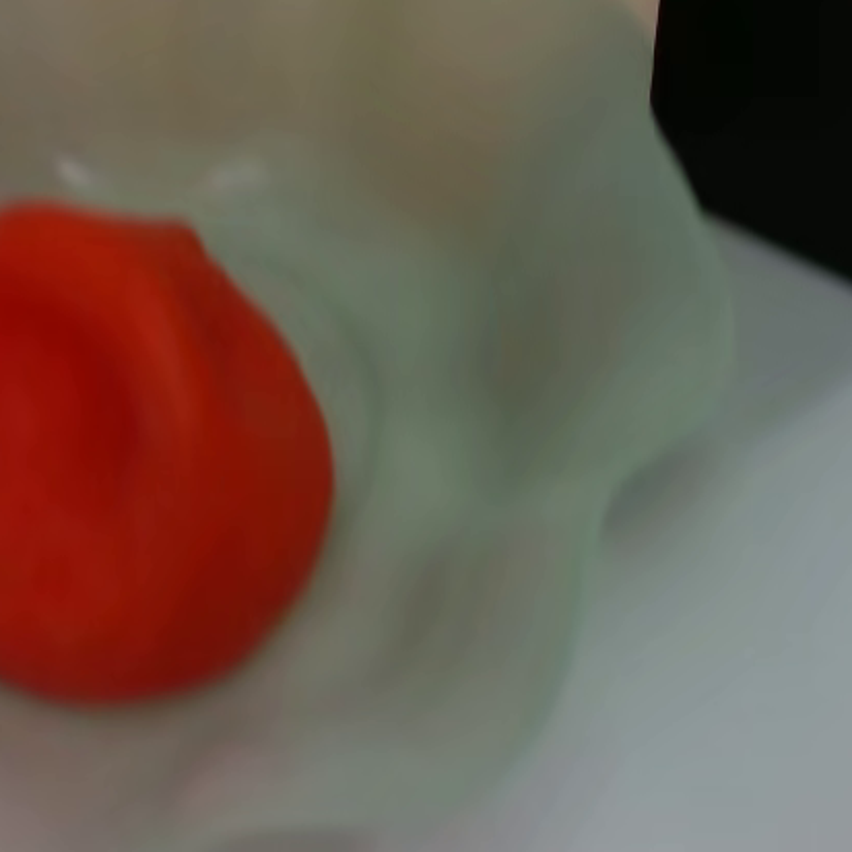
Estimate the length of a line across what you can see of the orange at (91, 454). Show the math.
Physical size ≈ 8.9 cm
Opposite edges: (24, 690), (158, 222)
Apparent size = √((158 - 24)² + (690 - 222)²) = 487 px
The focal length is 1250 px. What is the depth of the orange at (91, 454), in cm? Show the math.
Distance = focal length × physical size / apparent size = 1250 × 8.9 / 487 = 22.8 cm
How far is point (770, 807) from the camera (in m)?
0.228
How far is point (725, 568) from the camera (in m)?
0.250
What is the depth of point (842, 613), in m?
0.245
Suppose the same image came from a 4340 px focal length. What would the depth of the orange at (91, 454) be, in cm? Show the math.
Distance = focal length × physical size / apparent size = 4340 × 8.9 / 487 = 79.3 cm
